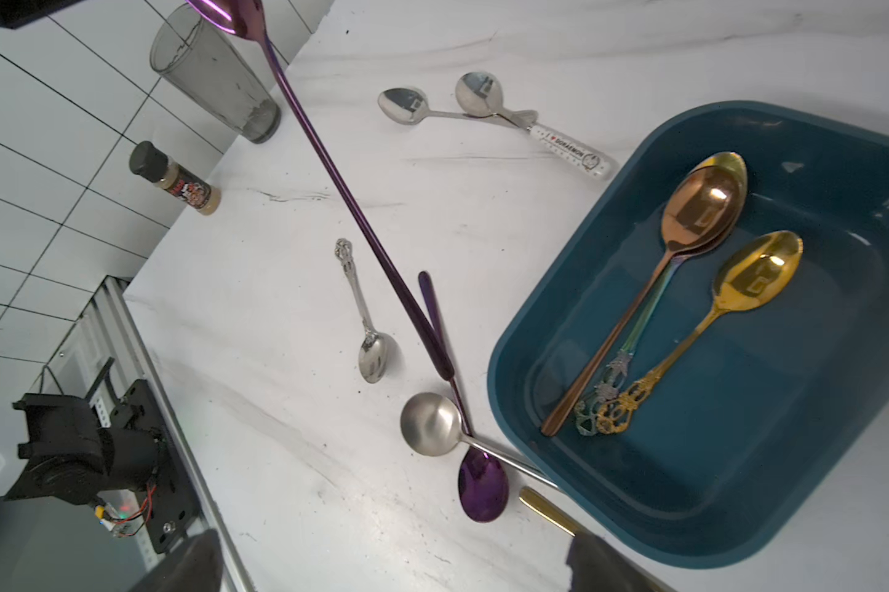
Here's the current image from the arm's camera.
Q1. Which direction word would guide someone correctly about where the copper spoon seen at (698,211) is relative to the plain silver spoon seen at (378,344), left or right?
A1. right

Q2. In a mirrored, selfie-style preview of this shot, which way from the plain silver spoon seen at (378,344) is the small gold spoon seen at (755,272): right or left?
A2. left

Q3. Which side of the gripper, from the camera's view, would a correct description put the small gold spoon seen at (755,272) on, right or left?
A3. right

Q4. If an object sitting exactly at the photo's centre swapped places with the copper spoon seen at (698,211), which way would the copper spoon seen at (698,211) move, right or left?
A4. left

